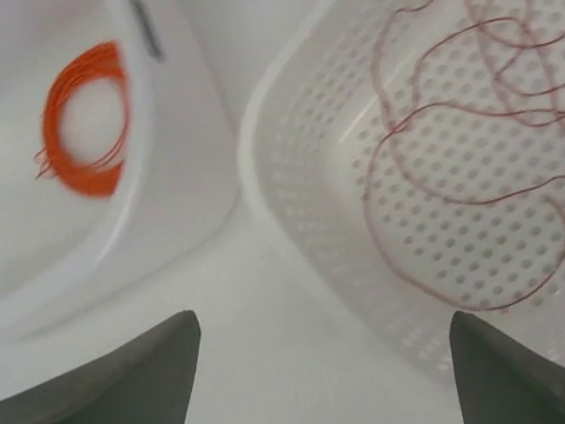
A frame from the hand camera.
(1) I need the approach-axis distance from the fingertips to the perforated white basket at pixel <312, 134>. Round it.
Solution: Approx. 8 in
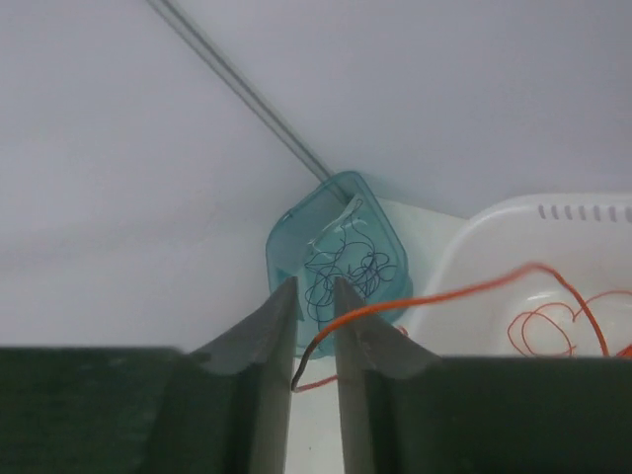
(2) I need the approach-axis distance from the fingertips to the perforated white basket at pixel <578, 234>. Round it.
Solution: Approx. 7 in
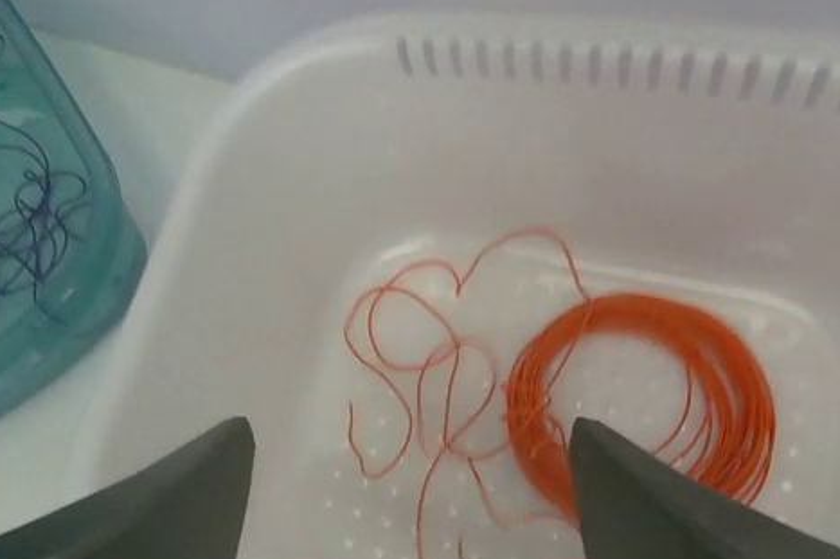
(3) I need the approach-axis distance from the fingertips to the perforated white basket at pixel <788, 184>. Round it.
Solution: Approx. 7 in
